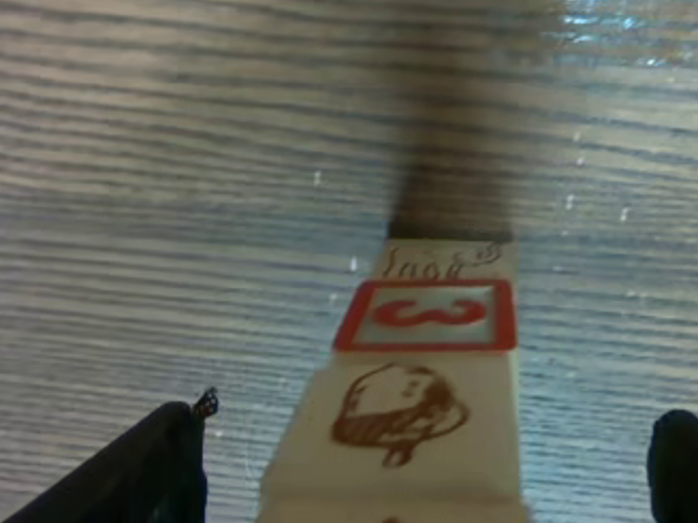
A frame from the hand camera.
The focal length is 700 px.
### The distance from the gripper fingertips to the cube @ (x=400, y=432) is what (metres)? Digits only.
0.009

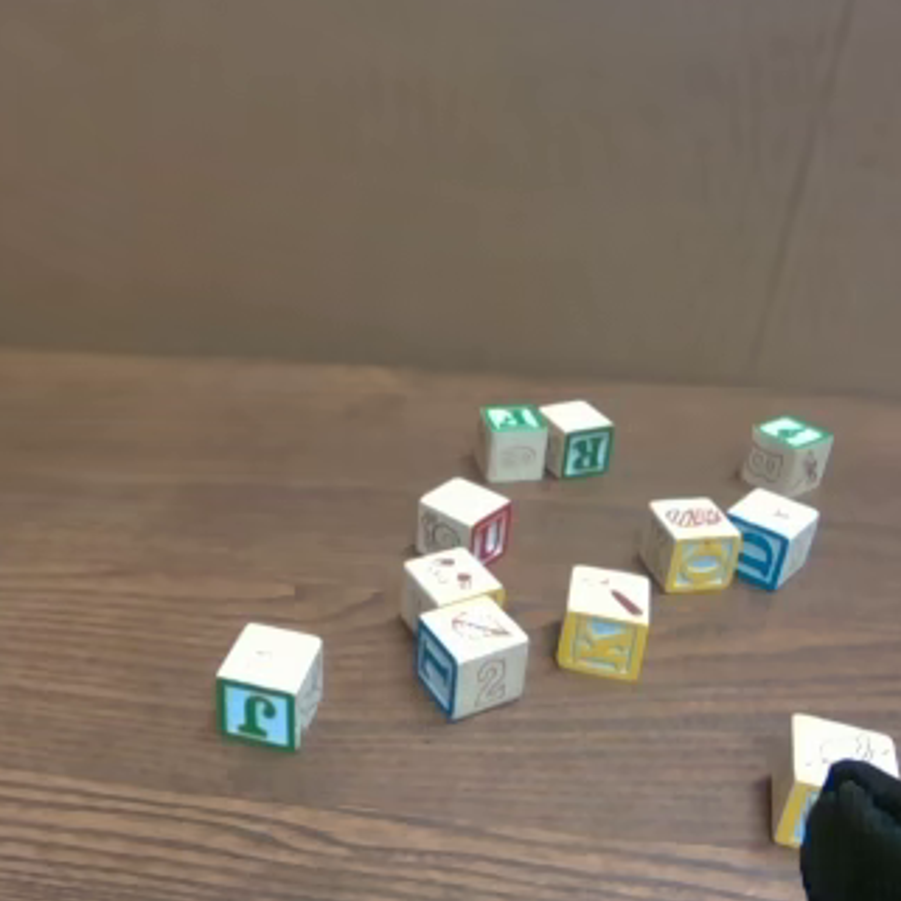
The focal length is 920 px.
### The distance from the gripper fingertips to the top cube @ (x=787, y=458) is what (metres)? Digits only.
0.437

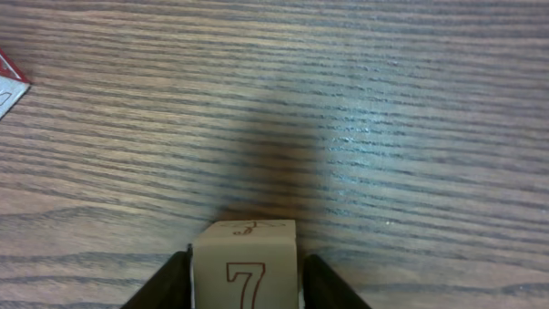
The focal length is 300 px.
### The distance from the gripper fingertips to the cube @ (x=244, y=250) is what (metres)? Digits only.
0.020

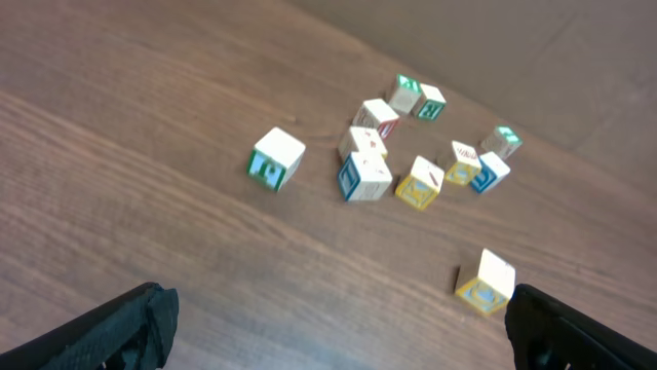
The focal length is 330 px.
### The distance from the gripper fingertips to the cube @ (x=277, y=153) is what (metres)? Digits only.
0.161

